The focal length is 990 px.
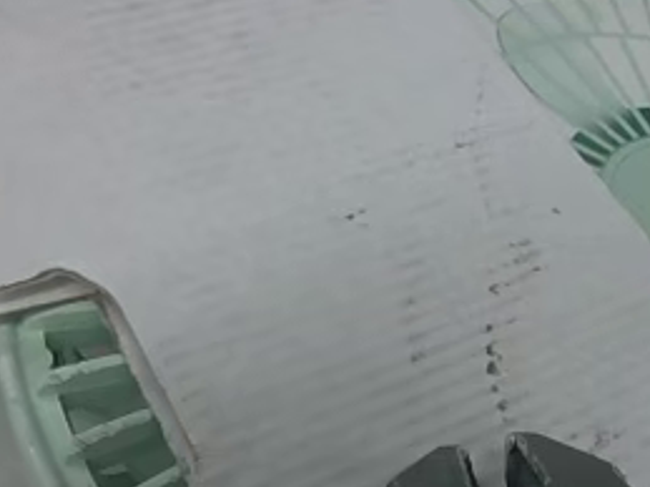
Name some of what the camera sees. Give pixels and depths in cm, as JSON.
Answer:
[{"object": "pale green plastic fan", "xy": [89, 430], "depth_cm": 10.3}]

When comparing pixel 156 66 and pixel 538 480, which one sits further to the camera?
pixel 156 66

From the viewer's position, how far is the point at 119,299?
0.355 feet

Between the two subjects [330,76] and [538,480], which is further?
[330,76]

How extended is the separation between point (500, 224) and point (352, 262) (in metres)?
0.020

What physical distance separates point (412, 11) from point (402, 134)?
2.5cm

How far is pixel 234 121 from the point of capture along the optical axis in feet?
0.418

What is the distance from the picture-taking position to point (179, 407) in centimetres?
10.1

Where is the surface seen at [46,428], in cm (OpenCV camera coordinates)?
(-2.9, 1.9, 10.3)

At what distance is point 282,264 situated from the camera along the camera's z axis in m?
0.114

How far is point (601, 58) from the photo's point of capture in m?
0.160

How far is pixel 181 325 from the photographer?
10.7 cm

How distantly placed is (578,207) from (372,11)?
4.2cm

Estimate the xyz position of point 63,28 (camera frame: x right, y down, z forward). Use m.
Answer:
(-0.033, -0.027, 0.134)

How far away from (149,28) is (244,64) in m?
0.013

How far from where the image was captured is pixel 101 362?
4.20 inches

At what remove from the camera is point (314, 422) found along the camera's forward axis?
102 mm
